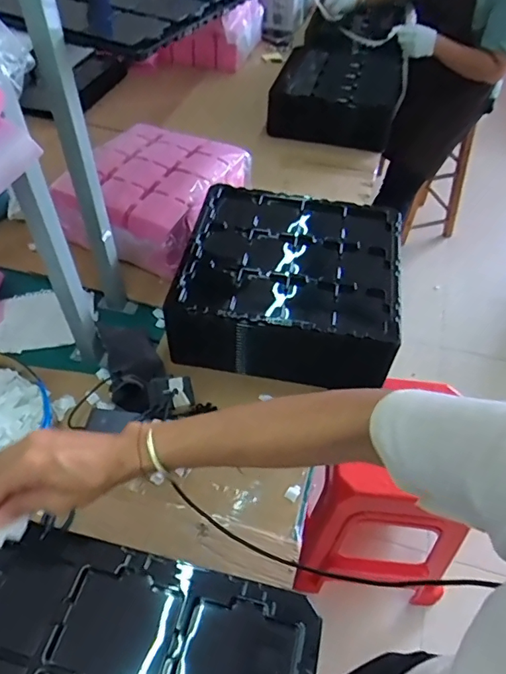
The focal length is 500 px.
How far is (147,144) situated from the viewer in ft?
3.548

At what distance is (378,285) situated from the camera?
0.840 metres

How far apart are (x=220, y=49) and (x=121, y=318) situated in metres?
1.095

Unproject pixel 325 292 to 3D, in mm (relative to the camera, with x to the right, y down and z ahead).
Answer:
(119, -73, 827)

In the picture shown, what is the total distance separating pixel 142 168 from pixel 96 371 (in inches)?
16.83

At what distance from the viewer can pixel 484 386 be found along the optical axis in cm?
182.3

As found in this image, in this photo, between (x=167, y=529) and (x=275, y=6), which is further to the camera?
(x=275, y=6)

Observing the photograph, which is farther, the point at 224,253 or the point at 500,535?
the point at 224,253

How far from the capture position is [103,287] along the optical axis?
0.969 meters

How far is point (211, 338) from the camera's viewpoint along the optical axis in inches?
32.34

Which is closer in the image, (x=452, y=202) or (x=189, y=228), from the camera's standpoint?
(x=189, y=228)

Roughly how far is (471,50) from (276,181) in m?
0.825

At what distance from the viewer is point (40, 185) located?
63.1 cm

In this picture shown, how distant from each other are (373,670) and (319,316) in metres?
0.482

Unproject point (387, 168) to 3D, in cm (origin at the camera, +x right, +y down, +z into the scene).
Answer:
(49.2, -61.8, 184.9)

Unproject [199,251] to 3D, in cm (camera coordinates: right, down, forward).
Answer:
(-9.2, -14.5, 85.9)

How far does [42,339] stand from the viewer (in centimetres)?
91.1

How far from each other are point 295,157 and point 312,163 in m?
0.049

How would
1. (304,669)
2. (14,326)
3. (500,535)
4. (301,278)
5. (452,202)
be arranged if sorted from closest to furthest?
(500,535), (304,669), (301,278), (14,326), (452,202)

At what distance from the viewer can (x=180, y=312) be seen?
2.603 ft

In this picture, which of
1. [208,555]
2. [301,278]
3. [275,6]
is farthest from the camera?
[275,6]

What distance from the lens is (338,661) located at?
50.77 inches

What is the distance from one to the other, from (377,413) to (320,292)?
0.445 meters
